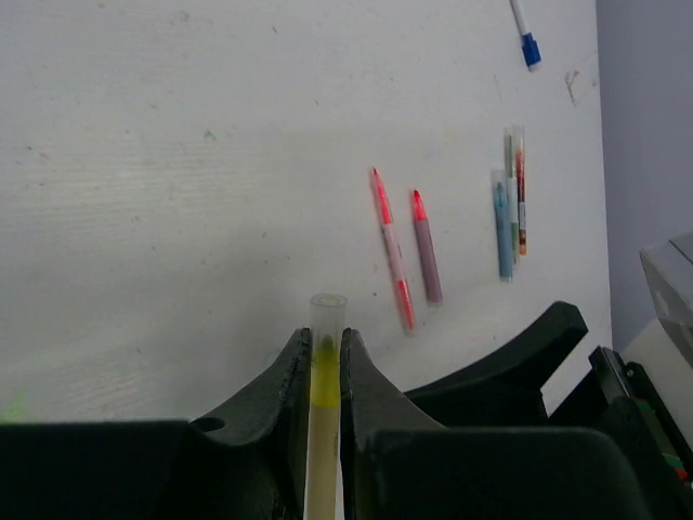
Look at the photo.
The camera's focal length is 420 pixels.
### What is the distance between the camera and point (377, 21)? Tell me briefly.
Roughly 334 millimetres.

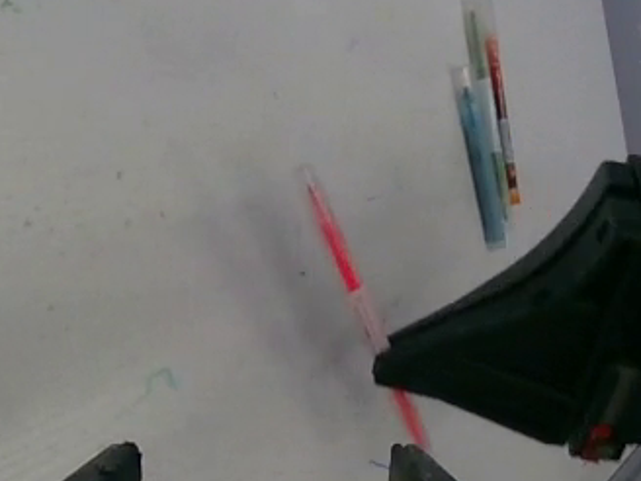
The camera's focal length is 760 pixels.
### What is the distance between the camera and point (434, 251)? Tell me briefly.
Roughly 457 millimetres.

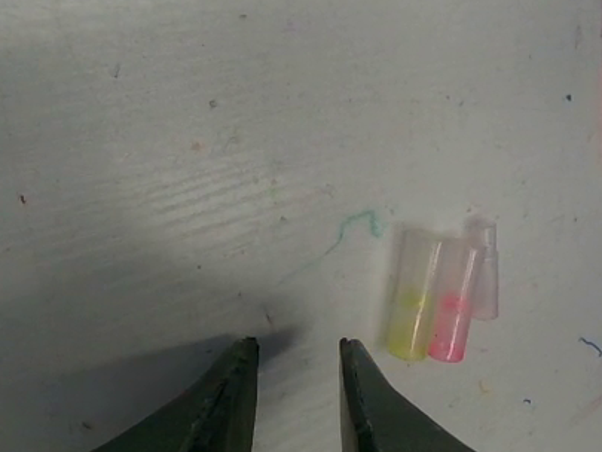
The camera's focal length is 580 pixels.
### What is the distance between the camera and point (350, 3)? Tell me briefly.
Roughly 146 millimetres.

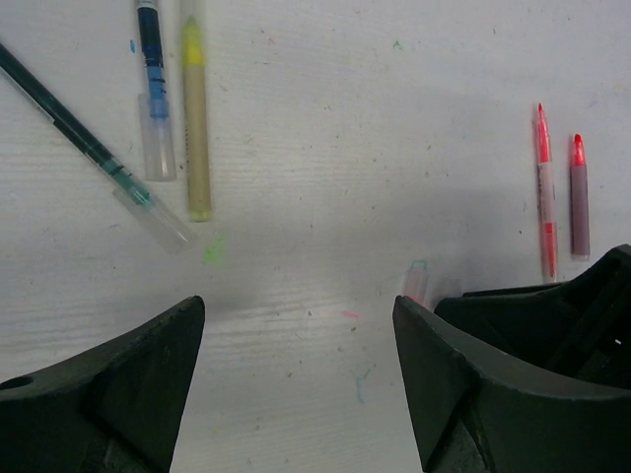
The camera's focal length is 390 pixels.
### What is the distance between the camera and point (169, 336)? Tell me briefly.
Roughly 111 millimetres.

